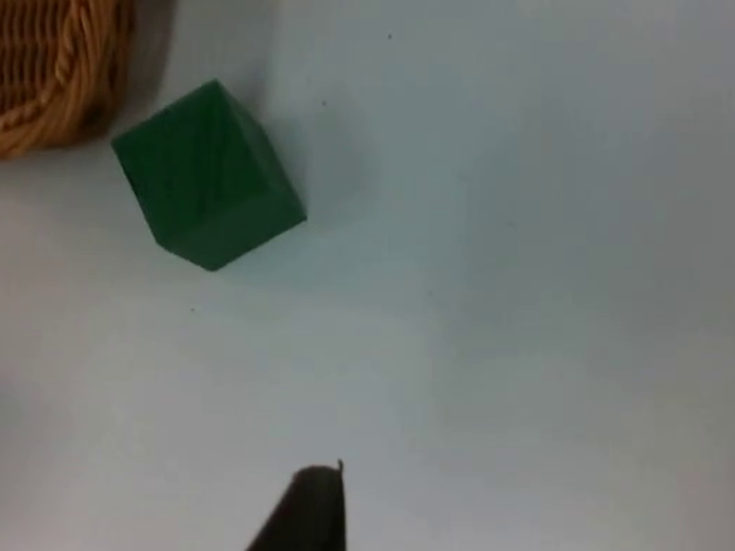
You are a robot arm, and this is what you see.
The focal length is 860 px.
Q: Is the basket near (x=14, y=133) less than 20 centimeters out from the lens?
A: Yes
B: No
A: B
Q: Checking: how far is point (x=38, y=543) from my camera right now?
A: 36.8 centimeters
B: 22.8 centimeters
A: A
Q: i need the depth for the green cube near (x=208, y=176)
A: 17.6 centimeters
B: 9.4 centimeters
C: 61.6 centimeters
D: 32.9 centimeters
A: D
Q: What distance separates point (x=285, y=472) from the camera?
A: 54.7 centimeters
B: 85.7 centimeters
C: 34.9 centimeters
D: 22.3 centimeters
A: C
